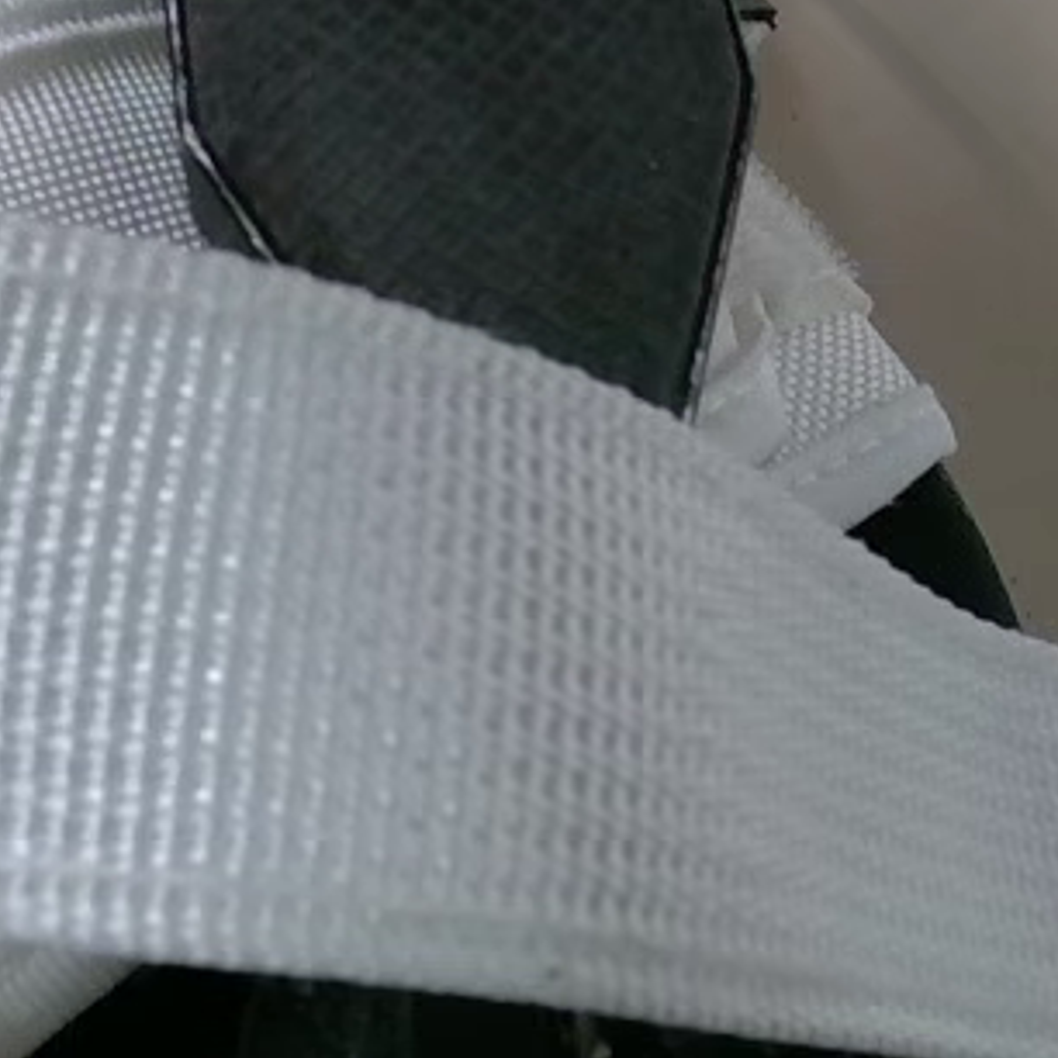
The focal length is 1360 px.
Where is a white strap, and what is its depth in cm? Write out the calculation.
Location: (133, 599)
Edge pixels: (466, 991), (572, 374)
Size in the image = √((572 - 466)² + (991 - 374)²) = 626 px
True size ≈ 2.5 cm
Depth = focal length × true size / size in the image = 1360 × 2.5 / 626 = 5.4 cm
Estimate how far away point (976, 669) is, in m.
0.07
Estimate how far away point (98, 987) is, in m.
0.07
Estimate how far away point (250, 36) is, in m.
0.07
